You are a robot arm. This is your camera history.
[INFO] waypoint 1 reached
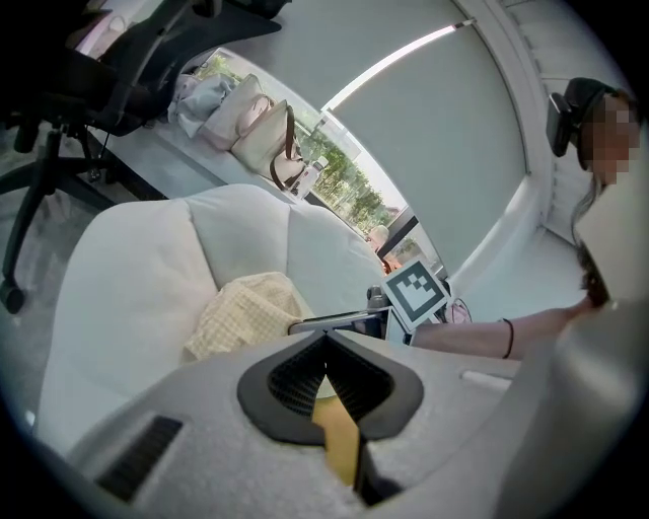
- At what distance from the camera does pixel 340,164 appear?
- That's 104.3 centimeters.
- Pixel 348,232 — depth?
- Pixel 348,232 sits about 56.1 centimeters away.
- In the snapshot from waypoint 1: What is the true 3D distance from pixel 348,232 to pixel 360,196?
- It comes to 76.5 centimeters.
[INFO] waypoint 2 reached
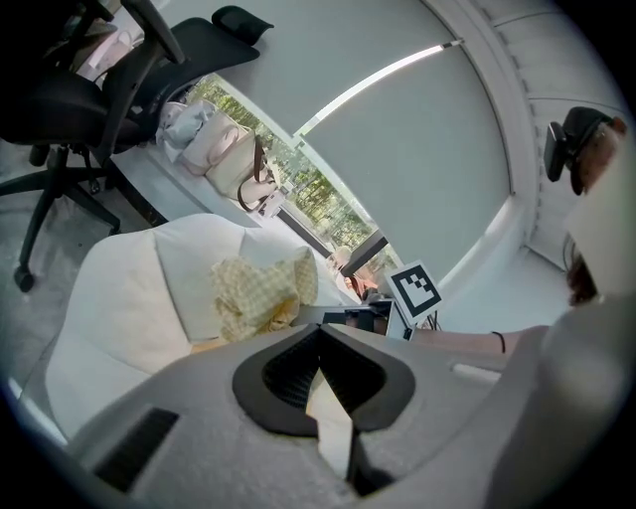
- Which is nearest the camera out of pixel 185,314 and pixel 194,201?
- That would be pixel 185,314.
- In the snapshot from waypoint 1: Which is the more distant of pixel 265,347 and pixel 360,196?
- Pixel 360,196 lies farther out.
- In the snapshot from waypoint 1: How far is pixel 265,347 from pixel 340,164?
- Straight line: 121.9 centimeters.
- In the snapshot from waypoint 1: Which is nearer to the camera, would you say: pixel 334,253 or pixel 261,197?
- Pixel 261,197 is nearer the lens.
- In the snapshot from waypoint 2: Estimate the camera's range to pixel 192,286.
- Estimated at 28.6 centimeters.
